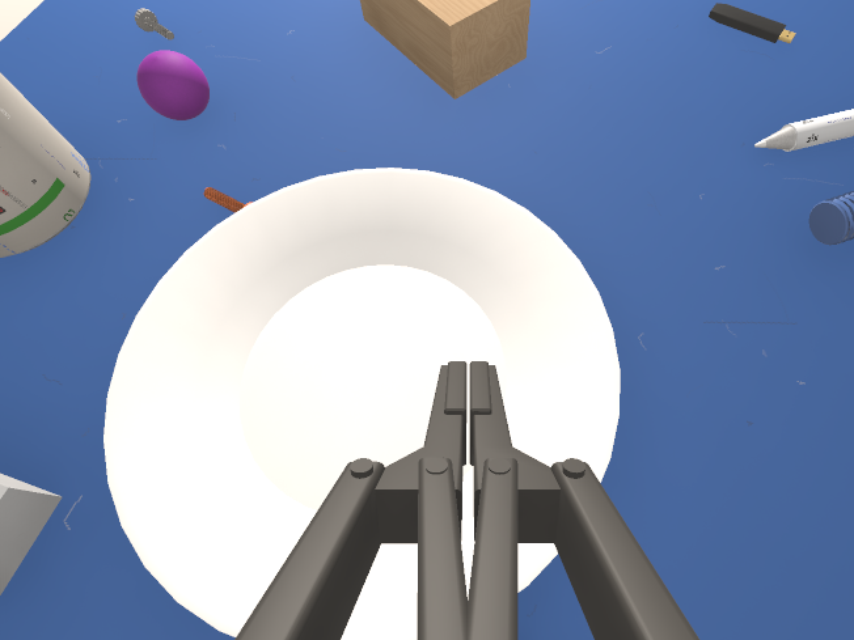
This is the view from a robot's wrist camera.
Input: Work out how much the end effector should move sideways and vertically to point at the bolt at <224, 199>. In cm, please.
Output: Jog 11.8 centimetres left and 3.4 centimetres up.
Input: Give the horizontal offset in the image from the fingertips to the bolt at <151, 24>. In cm, please.
Output: Roughly 19.0 centimetres left.
Input: Work out how far the gripper fingertips are from the ball at <173, 85>. In cm, please.
Output: 22.9 centimetres in a straight line.
Input: What depth would a depth sensor at the camera report for the bolt at <151, 24>? In cm, please.
Output: Maybe 30.3 centimetres.
